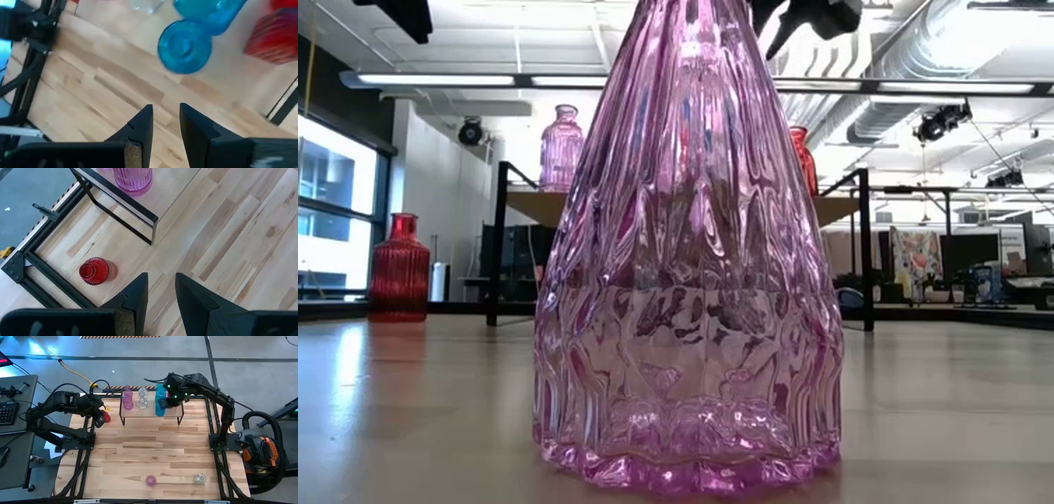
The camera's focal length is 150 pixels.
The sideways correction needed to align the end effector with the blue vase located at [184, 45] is two centimetres right.
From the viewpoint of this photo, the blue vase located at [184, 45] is fifteen centimetres away.
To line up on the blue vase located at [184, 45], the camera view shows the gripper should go up.
